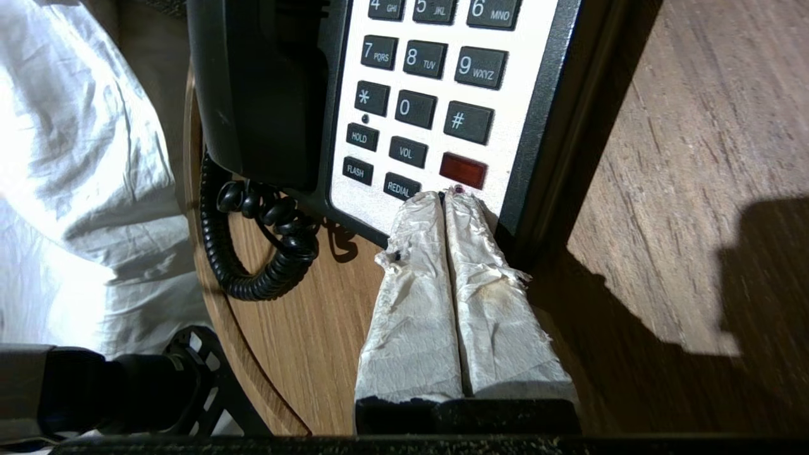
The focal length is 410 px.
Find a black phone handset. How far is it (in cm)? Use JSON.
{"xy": [256, 57], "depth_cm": 13.7}
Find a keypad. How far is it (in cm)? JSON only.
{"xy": [425, 54], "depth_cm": 12.0}
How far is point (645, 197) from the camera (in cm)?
11.9
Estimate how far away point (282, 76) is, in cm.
14.2
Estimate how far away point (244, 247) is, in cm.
26.4
